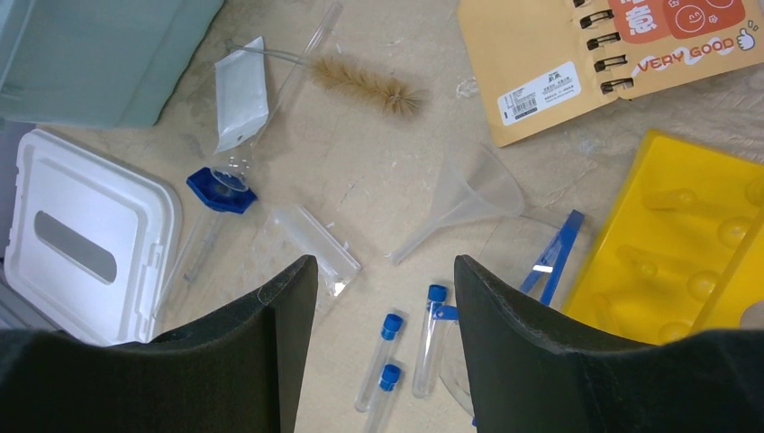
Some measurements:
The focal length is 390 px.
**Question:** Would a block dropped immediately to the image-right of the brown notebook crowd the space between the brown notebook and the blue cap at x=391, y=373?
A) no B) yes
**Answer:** A

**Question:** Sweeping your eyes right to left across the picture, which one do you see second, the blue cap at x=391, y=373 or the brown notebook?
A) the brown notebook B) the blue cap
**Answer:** B

